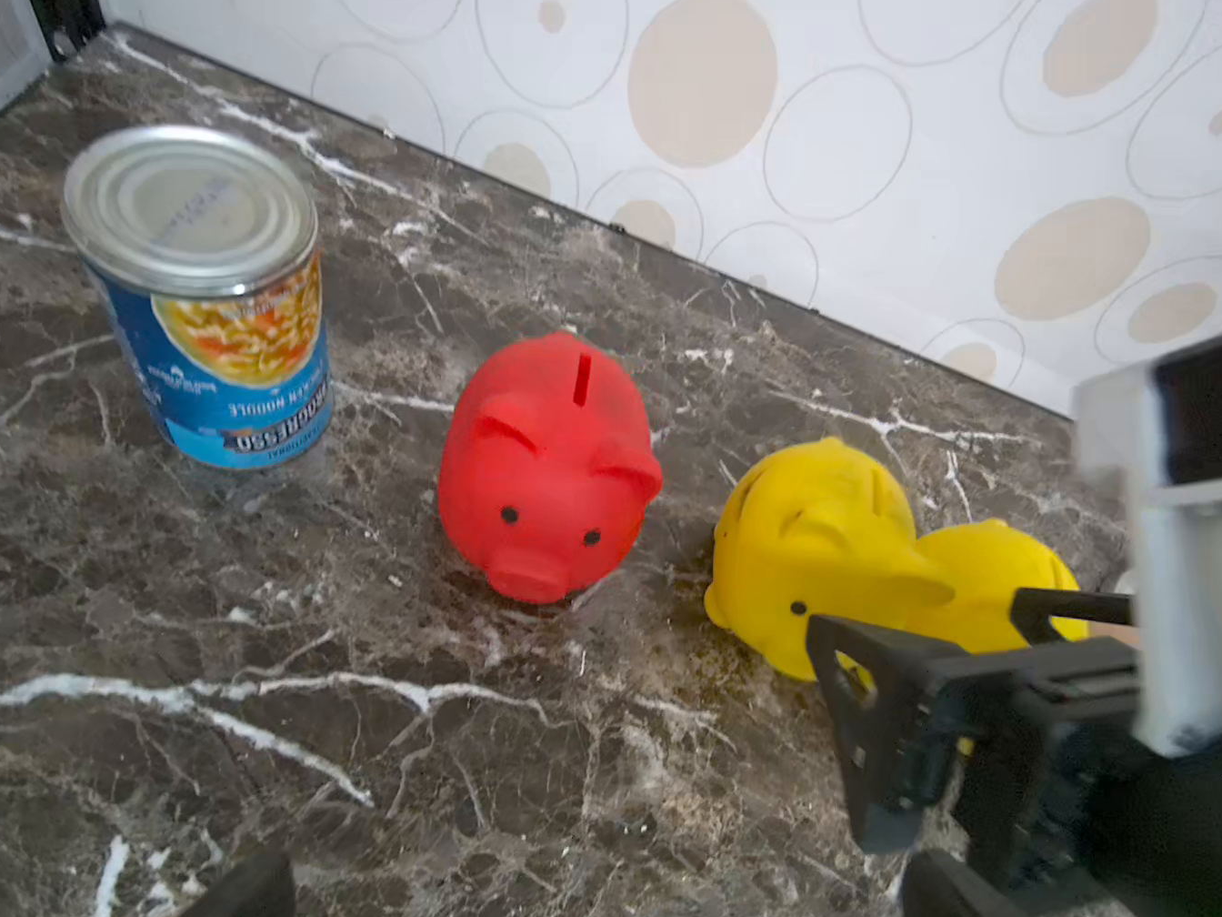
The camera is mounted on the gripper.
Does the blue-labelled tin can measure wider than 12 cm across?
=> nope
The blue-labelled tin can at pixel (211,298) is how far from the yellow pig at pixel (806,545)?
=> around 25.8 cm
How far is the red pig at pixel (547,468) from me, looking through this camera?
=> around 25.0 cm
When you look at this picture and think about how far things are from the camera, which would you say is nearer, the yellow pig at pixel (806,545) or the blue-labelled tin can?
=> the blue-labelled tin can
